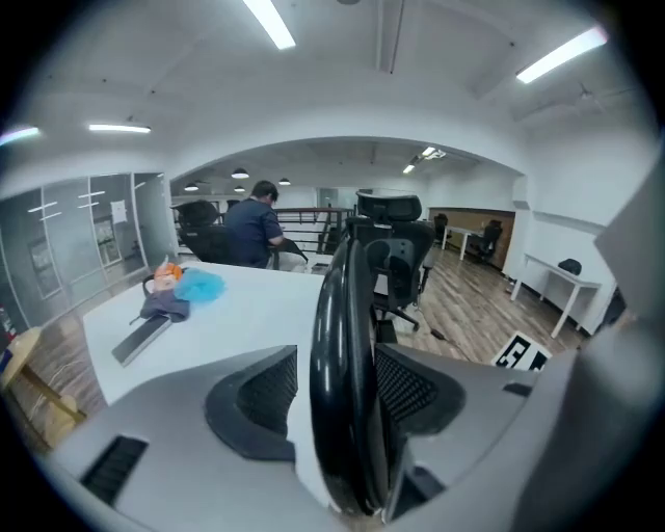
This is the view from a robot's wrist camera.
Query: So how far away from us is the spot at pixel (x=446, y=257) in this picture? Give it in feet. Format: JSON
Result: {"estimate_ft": 12.0}
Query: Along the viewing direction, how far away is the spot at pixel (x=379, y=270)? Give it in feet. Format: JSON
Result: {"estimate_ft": 3.4}
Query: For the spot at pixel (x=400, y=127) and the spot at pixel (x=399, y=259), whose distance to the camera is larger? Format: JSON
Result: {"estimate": "spot at pixel (x=400, y=127)"}
